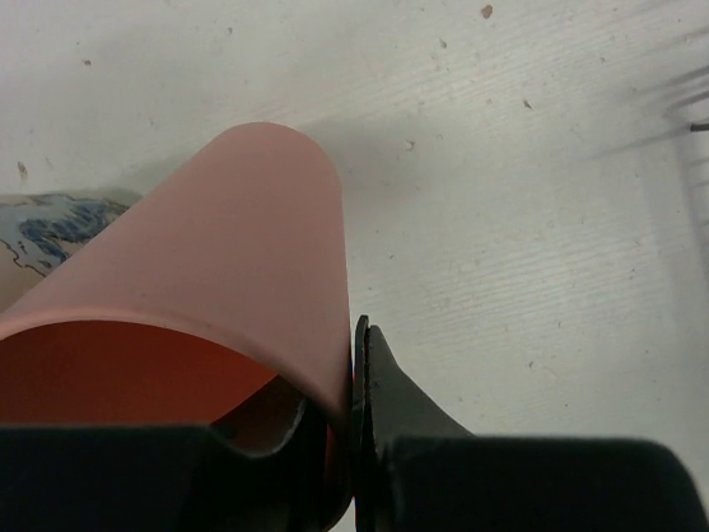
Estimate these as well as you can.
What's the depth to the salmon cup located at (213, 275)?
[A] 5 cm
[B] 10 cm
[B]
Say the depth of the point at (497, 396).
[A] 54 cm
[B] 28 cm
[B]
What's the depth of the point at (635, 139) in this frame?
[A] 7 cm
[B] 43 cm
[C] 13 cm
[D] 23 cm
[D]
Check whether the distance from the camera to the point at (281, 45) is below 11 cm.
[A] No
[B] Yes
[A]
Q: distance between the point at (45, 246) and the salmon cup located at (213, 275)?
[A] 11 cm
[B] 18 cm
[A]
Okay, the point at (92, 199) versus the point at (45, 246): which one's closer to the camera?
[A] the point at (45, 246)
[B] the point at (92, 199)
[A]
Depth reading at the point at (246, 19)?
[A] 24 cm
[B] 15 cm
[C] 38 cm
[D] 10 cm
[A]
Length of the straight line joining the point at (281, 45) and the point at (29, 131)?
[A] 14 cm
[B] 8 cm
[A]
